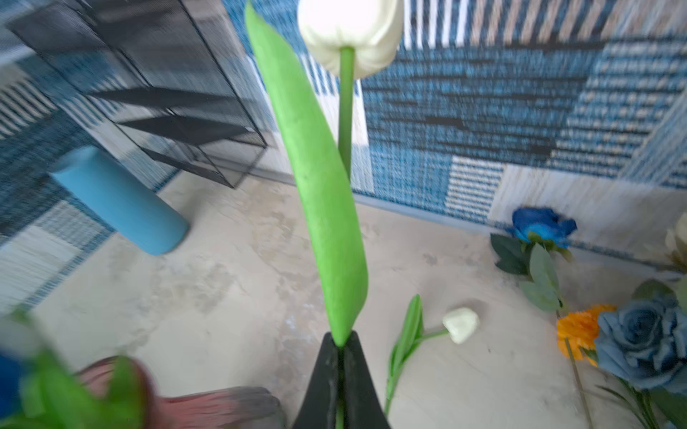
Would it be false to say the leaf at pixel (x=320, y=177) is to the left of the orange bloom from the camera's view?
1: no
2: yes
1
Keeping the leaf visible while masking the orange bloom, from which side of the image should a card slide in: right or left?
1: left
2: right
2
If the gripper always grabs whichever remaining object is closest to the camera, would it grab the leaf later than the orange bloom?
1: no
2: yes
1
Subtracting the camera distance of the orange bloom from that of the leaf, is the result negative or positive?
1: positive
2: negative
2
